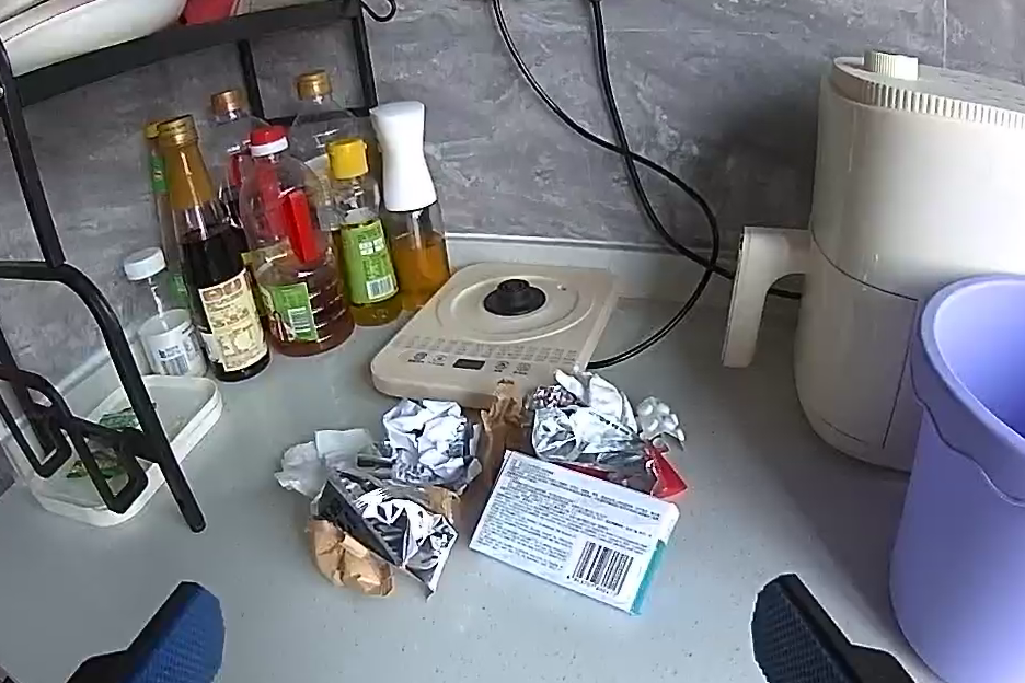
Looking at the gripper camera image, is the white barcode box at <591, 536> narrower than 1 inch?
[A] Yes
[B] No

B

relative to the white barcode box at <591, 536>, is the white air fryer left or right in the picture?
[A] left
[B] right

B

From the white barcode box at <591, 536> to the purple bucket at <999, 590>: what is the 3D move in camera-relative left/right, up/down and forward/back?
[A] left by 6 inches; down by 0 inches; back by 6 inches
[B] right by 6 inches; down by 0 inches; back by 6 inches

B

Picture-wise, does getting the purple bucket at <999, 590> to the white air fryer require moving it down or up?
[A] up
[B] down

A

